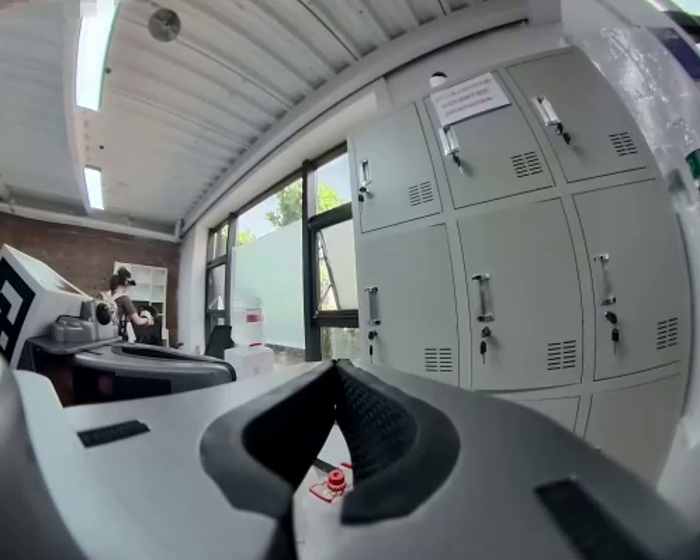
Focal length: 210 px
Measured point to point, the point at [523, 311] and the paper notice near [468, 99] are 609 mm apart.
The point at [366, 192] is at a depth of 659 mm.
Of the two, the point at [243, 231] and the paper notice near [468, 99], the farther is the point at [243, 231].
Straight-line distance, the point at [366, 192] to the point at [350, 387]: 659 mm.
